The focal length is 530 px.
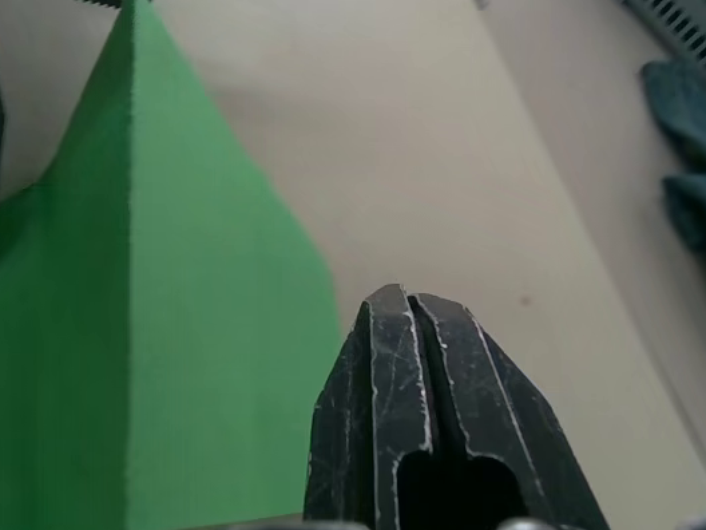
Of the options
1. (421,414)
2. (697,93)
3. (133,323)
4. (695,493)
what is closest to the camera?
(421,414)

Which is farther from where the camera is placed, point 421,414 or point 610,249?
point 610,249

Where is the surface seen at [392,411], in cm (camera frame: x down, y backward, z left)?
(1.7, -6.2, -0.5)

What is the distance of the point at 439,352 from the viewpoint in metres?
0.071

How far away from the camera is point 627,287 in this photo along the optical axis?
256 mm

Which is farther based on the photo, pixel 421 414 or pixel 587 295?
pixel 587 295

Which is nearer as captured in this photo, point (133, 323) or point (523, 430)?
point (523, 430)

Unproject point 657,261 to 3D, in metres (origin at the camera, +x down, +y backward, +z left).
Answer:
(-0.002, -0.281, -0.168)

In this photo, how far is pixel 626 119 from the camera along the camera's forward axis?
356 millimetres

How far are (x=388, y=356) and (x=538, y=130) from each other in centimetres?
26.3

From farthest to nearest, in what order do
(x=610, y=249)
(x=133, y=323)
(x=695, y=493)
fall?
(x=610, y=249) > (x=695, y=493) > (x=133, y=323)

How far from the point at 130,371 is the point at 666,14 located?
52.3 cm

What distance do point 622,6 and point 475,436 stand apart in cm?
54.0

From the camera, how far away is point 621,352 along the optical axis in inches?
9.03

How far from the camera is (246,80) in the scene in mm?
208

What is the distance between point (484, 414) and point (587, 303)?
196 millimetres

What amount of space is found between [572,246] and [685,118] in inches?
8.43

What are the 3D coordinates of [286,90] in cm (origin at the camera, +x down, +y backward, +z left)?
(-7.3, -21.6, 2.8)

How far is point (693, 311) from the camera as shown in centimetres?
27.1

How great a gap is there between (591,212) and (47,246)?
0.825 ft

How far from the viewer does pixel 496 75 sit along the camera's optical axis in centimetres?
30.5

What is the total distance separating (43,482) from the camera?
11.9cm

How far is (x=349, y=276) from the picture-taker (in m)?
0.183
